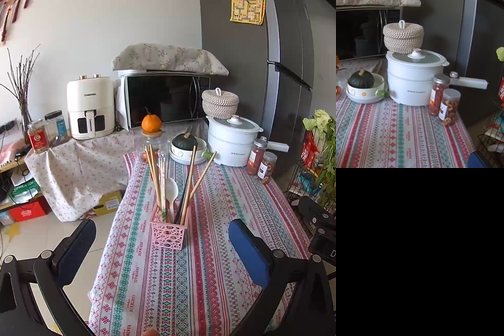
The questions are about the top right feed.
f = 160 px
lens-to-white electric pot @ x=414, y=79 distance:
56.7 cm
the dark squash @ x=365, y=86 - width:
10.7 cm
